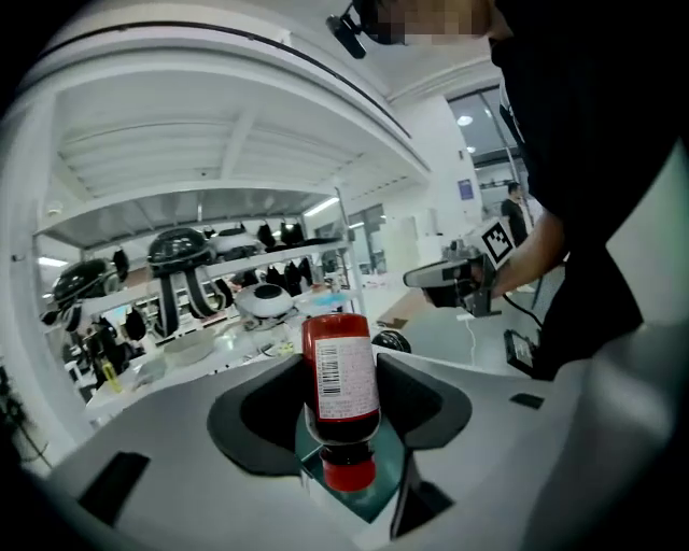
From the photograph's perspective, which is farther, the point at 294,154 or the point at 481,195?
the point at 481,195

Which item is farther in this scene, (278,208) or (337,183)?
(337,183)

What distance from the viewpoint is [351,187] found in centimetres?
371.2

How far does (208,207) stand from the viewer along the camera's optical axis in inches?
30.85

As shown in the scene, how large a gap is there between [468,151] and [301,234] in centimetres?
386.3

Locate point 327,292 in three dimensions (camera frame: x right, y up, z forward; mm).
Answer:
(-110, -140, 1359)

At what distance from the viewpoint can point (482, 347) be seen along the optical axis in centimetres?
124.6

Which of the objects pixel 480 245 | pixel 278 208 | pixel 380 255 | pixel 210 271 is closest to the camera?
pixel 480 245

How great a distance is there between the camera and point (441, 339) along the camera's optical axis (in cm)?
163.3

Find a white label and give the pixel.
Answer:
(343,379)

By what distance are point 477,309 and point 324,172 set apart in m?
3.168

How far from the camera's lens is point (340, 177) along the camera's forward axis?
276.2 centimetres

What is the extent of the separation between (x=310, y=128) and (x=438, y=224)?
3.188 m

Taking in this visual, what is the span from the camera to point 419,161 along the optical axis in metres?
2.673

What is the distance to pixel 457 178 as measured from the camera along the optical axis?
106.64 inches

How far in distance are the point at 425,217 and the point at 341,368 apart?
3.978m

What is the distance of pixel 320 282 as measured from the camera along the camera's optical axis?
5.568 feet

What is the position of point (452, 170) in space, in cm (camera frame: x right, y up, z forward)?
(240.2, 226.3, 271.3)
